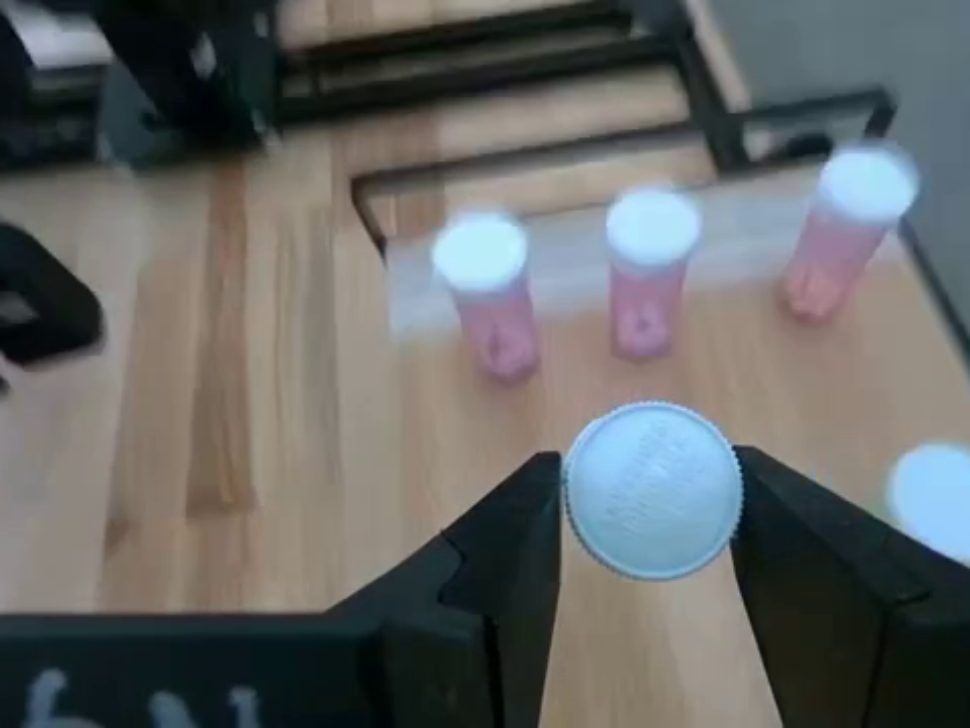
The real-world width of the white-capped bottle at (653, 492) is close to 2.5 centimetres.
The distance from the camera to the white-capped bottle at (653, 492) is 9.3 centimetres.
